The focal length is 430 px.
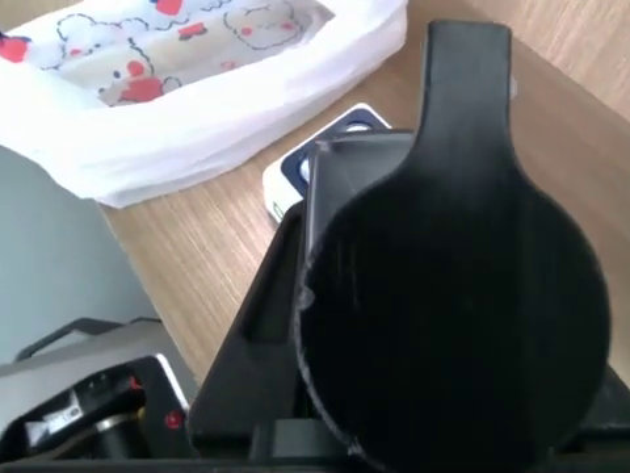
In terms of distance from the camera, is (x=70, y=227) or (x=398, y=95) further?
(x=70, y=227)

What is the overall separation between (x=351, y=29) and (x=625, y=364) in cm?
35.2

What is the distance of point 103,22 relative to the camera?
1.280 feet

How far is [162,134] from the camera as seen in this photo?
0.350 m

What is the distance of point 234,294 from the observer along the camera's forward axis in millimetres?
356

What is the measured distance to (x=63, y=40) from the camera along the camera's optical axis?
1.270ft

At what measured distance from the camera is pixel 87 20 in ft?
1.253

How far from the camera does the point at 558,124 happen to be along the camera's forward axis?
0.428m

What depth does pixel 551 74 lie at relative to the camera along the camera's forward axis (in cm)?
45.8

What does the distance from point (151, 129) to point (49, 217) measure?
109.3 centimetres

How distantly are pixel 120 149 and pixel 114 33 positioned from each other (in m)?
0.134

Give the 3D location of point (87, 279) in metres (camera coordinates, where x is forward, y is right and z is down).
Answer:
(1.187, -0.605, 0.114)

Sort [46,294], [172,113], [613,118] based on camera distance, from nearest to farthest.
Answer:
[172,113] → [613,118] → [46,294]

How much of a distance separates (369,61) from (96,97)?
0.257 m

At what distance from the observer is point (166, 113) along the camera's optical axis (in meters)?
0.348

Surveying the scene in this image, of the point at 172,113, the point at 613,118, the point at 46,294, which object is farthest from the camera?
the point at 46,294

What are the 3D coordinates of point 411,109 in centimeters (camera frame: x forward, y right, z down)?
(44.9, 10.2, -13.4)

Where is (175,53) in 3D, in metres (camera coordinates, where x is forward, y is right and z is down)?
(0.450, -0.143, -0.188)

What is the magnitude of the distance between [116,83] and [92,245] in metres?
0.897

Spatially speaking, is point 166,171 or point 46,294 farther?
point 46,294

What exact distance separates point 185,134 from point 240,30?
0.181m

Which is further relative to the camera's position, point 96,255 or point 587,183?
point 96,255

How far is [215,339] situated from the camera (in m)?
0.339
